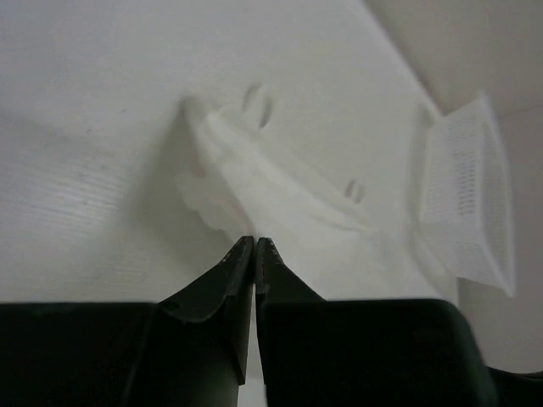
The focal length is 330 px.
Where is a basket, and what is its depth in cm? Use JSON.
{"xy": [467, 195], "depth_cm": 53.5}
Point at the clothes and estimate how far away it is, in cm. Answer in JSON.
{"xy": [280, 195], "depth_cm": 33.0}
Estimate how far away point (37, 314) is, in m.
0.034
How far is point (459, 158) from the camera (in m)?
0.593
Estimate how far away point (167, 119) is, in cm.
24.9
